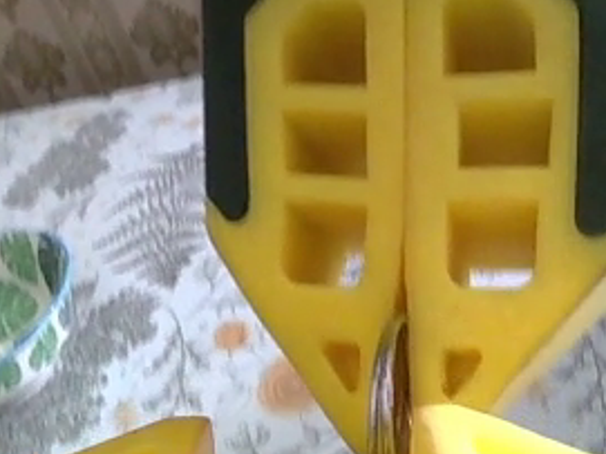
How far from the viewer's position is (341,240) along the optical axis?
0.117 m

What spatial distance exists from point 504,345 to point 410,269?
0.014 meters

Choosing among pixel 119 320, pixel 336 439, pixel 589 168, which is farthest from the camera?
pixel 119 320

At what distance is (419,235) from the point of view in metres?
0.103

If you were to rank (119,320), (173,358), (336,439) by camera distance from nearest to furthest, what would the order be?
(336,439) < (173,358) < (119,320)

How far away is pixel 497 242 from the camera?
10.9cm

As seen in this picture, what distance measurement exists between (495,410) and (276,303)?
29mm

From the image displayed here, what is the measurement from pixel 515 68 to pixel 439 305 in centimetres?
3.0

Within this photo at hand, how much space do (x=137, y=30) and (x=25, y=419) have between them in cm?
41.8

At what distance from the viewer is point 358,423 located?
107 millimetres

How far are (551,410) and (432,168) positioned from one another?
0.299 m

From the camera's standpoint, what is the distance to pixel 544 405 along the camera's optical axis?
379 millimetres

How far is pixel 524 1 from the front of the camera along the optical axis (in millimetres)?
98

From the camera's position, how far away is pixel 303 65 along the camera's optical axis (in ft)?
0.361

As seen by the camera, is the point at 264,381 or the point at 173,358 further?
the point at 173,358

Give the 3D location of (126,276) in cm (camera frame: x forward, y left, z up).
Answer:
(54.4, 10.9, -3.0)

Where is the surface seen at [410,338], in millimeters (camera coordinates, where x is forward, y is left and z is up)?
(106, -13, -13)

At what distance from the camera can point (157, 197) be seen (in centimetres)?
60.3

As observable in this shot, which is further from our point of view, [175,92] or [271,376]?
[175,92]

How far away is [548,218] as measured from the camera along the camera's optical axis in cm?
10.0

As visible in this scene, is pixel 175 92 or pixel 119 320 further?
pixel 175 92

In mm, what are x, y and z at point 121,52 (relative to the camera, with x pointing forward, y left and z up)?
(801, 169, 163)
